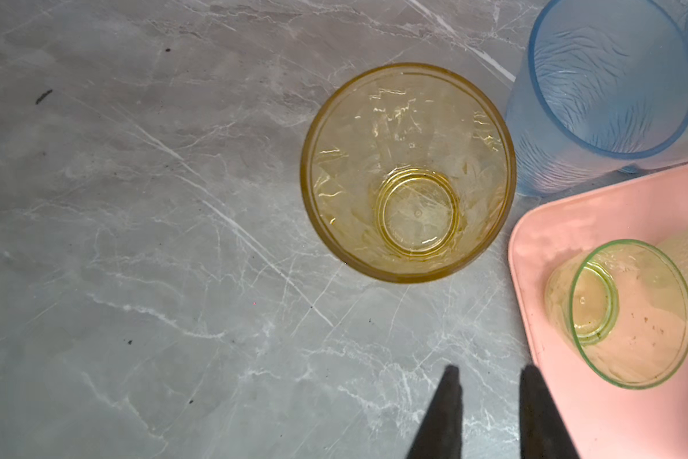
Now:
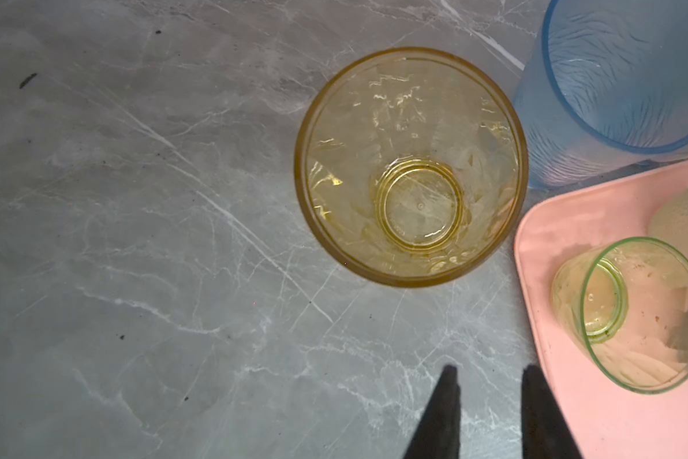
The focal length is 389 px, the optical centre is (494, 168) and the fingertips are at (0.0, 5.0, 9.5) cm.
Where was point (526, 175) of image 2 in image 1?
[515, 181]
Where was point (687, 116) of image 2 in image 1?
[665, 124]
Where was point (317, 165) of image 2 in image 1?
[324, 173]
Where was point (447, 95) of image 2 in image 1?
[442, 107]
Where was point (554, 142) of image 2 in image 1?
[543, 150]
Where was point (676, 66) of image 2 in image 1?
[655, 78]
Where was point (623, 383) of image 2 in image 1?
[614, 381]
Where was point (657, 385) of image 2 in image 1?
[645, 381]
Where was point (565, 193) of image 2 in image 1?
[556, 200]
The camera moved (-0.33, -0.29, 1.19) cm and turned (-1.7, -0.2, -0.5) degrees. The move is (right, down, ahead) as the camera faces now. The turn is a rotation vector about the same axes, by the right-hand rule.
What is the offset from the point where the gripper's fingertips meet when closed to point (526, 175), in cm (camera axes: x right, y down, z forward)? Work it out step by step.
In image 1: (515, 181)
Lens distortion: small
Without the rotation = (515, 181) rotated by (1.7, 0.2, 0.5) degrees = (516, 170)
Shift in x = 516 − 526 = -10 px
Pixels from centre = 516 − 494 = 22 px
Depth = (focal length × move right − pixels from centre × move ahead) / shift = (389 × (-0.33) − 22 × 1.19) / (-10) = (-128.37 − 26.18) / (-10) = -154.55 / (-10) = 15.5 cm
Right of the camera = (x − centre x) × depth / focal length = (526 − 494) × 15.5 / 389 = 1.3 cm
Down from the camera = (y − centre y) × depth / focal length = (175 − 168) × 15.5 / 389 = 0.3 cm
Offset = (right, down, depth) − fingertips = (1.3, 0.3, 15.5) − (0.0, 5.0, 9.5) = (1.3, -4.7, 6.0) cm
Between the fingers? no
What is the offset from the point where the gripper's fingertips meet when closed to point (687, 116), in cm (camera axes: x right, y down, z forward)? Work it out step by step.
In image 1: (665, 124)
Lens distortion: small
Without the rotation = (665, 124) rotated by (1.7, 0.2, 0.5) degrees = (668, 114)
Shift in x = 668 − 687 = -19 px
Pixels from centre = 668 − 494 = 174 px
Depth = (focal length × move right − pixels from centre × move ahead) / shift = (389 × (-0.33) − 174 × 1.19) / (-19) = (-128.37 − 207.06) / (-19) = -335.43 / (-19) = 17.7 cm
Right of the camera ≈ 8.7 cm
Down from the camera ≈ -2.2 cm
Offset = (right, down, depth) − fingertips = (8.7, -2.2, 17.7) − (0.0, 5.0, 9.5) = (8.7, -7.2, 8.2) cm
Between the fingers? no
